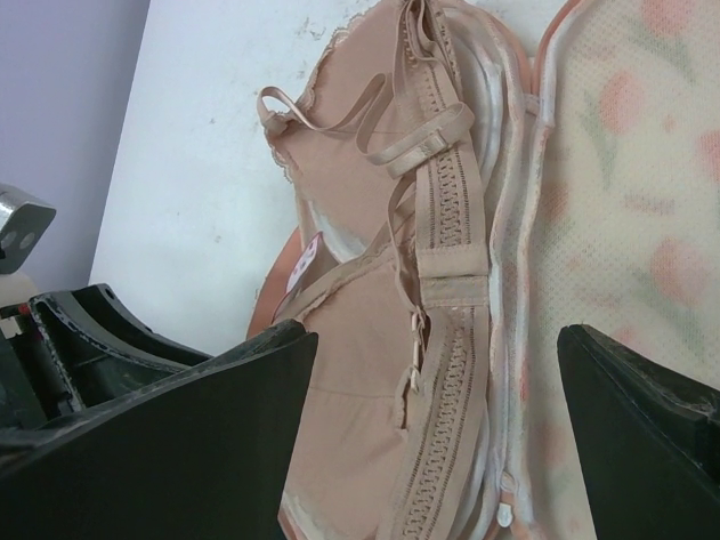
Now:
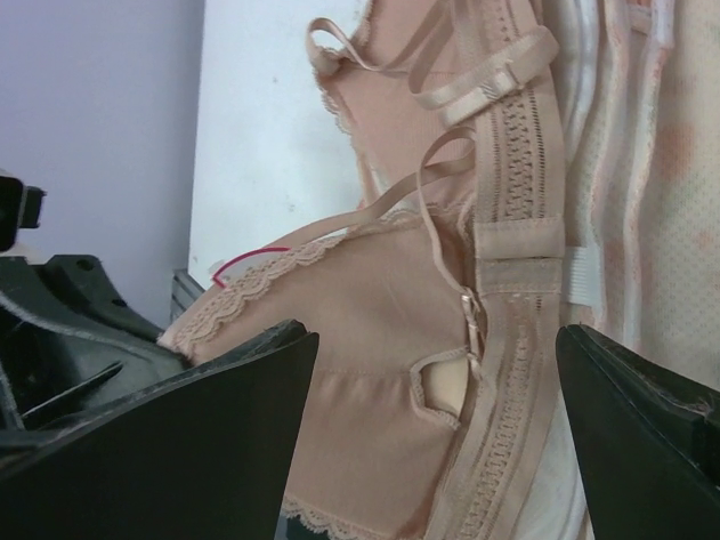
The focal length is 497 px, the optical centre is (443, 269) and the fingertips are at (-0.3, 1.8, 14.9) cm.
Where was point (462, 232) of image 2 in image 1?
[411, 258]
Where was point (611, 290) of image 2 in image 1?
[506, 302]
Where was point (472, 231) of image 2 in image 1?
[415, 255]
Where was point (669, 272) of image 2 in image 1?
[549, 288]
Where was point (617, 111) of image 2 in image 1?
[514, 167]
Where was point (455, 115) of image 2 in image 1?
[401, 168]
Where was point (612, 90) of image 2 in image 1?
[511, 151]
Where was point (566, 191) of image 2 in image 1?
[486, 223]
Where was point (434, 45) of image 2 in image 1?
[376, 112]
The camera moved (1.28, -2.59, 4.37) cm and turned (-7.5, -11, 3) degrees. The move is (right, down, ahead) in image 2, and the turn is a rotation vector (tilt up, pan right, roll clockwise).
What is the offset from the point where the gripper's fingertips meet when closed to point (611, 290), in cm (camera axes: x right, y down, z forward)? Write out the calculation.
In image 1: (506, 302)
Lens distortion: small
Corrected for the turn = (506, 302) rotated by (7.5, 11, -3) degrees = (607, 231)
Shift in y = 231 - 290 = -59 px
Pixels from centre = 231 - 269 = -38 px
Depth = (focal length × move down - pixels from centre × move ahead) / shift = (497 × (-2.59) - (-38) × 4.37) / (-59) = (-1287.23 - (-166.06)) / (-59) = -1121.17 / (-59) = 19.0 cm
Right of the camera = (x - centre x) × depth / focal length = (611 - 443) × 19.0 / 497 = 6.4 cm
Down from the camera = (y - centre y) × depth / focal length = (290 - 269) × 19.0 / 497 = 0.8 cm
Offset = (right, down, depth) - fingertips = (6.4, 0.8, 19.0) - (-0.3, 1.8, 14.9) = (6.7, -1.0, 4.1) cm
Would the fingertips close on that exact spot? no
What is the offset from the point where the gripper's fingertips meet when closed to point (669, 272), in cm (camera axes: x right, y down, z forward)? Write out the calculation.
In image 1: (549, 288)
Lens distortion: small
Corrected for the turn = (549, 288) rotated by (7.5, 11, -3) degrees = (654, 213)
Shift in y = 213 - 272 = -59 px
Pixels from centre = 213 - 269 = -56 px
Depth = (focal length × move down - pixels from centre × move ahead) / shift = (497 × (-2.59) - (-56) × 4.37) / (-59) = (-1287.23 - (-244.72)) / (-59) = -1042.51 / (-59) = 17.7 cm
Right of the camera = (x - centre x) × depth / focal length = (669 - 443) × 17.7 / 497 = 8.0 cm
Down from the camera = (y - centre y) × depth / focal length = (272 - 269) × 17.7 / 497 = 0.1 cm
Offset = (right, down, depth) - fingertips = (8.0, 0.1, 17.7) - (-0.3, 1.8, 14.9) = (8.3, -1.7, 2.8) cm
Would the fingertips close on that exact spot? no
